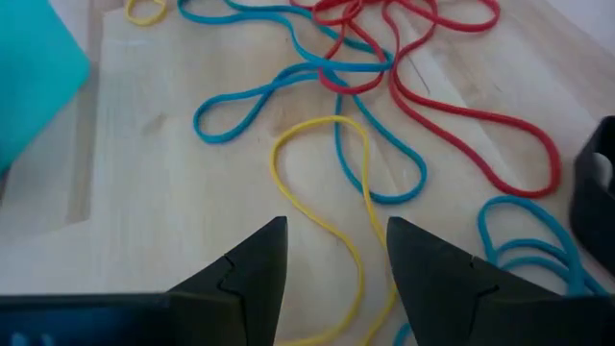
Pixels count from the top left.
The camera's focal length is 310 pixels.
**Question:** What left-right and up-down translation of the end effector aligns it with the mint-green bin at pixel (43,59), leaving depth alone, in cm?
**Answer:** Left by 14.3 centimeters / up by 5.8 centimeters

**Question:** How far ahead, along the approach direction, is the mint-green bin at pixel (43,59) from the gripper fingers, in cm?
**Answer:** About 6.7 centimeters

